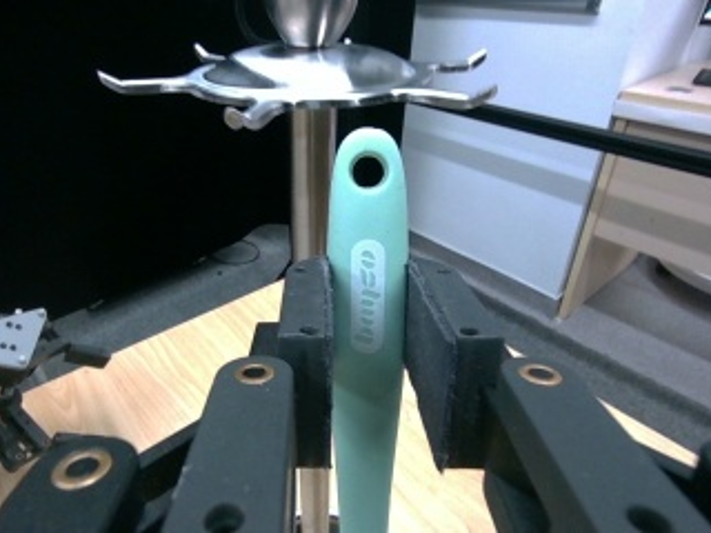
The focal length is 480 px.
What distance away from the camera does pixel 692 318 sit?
1723 millimetres

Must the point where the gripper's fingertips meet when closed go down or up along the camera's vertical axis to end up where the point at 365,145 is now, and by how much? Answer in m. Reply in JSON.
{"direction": "up", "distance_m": 0.030}

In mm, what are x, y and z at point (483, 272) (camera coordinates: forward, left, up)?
(1835, -473, -21)

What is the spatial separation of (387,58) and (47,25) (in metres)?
1.334

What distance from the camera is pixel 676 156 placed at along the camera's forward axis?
97.1cm

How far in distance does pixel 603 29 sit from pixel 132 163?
4.414ft

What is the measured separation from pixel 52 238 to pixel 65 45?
20.78 inches

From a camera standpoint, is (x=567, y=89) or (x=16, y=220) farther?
(x=567, y=89)

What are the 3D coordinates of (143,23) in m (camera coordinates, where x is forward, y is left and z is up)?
(1.277, 0.580, 0.665)

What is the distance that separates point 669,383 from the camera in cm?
146.1

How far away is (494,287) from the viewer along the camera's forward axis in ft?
5.991

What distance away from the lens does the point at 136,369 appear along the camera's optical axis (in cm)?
58.0

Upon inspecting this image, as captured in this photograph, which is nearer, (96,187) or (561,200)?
(96,187)

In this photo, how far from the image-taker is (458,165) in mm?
1738

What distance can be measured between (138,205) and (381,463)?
1.546 metres

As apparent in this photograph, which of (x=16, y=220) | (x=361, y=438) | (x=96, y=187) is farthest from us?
(x=96, y=187)

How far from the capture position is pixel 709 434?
1309mm

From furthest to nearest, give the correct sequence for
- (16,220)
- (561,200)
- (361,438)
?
(561,200), (16,220), (361,438)

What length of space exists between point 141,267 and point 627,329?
1639 millimetres

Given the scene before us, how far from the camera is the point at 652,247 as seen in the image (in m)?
1.407

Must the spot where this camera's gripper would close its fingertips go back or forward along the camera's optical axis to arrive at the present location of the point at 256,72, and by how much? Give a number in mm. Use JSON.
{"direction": "forward", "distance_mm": 38}

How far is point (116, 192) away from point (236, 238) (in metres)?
0.501

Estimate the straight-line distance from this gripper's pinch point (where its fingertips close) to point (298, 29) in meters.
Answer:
0.094

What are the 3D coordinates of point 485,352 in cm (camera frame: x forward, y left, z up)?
(7.5, -2.0, -1.3)

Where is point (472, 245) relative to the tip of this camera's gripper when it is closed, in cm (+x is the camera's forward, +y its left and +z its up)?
(171.7, -42.9, 8.5)

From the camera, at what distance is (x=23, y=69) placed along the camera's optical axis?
1.123 metres
